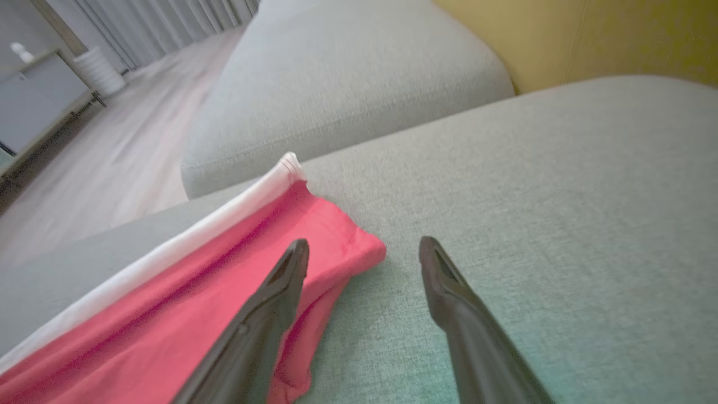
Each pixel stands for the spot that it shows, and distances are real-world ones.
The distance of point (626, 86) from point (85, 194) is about 184 cm.
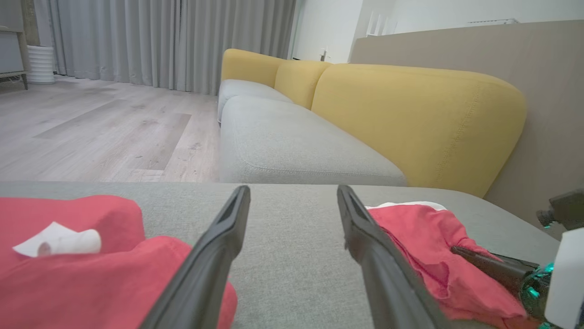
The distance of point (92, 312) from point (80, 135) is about 162 cm.
